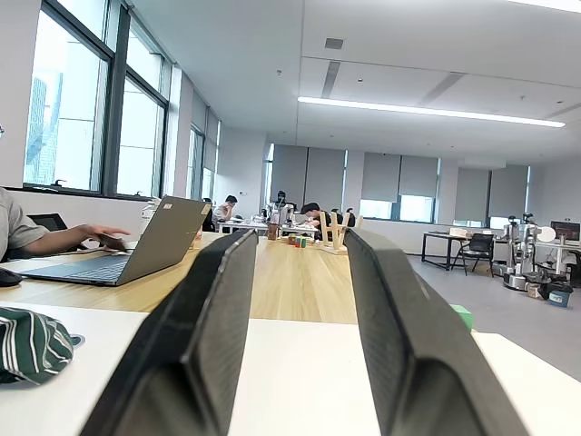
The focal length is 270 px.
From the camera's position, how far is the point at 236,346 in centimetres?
7.4

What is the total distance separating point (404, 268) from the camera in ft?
0.22

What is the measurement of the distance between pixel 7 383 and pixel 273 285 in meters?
0.53

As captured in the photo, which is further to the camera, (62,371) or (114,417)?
(62,371)

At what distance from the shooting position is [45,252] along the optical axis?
0.82 m

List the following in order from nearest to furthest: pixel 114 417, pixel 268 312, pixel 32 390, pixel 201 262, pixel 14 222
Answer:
pixel 114 417
pixel 201 262
pixel 32 390
pixel 268 312
pixel 14 222

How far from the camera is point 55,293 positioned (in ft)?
1.70

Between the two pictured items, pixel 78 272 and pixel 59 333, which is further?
pixel 78 272

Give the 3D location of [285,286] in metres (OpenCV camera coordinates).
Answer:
(-0.013, 0.148, 0.735)

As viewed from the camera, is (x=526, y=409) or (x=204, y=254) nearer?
(x=204, y=254)

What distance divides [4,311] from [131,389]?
34.0 cm

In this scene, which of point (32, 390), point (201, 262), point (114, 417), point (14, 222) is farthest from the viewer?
point (14, 222)

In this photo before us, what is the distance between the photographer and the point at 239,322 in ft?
0.25

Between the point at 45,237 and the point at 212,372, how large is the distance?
104.3 cm

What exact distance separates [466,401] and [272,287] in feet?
2.22

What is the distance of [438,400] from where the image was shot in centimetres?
5.4

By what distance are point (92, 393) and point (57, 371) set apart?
0.168ft

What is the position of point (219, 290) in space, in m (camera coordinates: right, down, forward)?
(-0.017, 0.014, 0.064)

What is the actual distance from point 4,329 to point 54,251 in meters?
0.72

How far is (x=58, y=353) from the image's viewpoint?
0.28 m

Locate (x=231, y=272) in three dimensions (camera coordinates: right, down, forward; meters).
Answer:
(-0.015, 0.011, 0.072)

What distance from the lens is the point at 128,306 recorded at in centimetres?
48.2

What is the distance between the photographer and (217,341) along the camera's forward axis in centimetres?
6.4
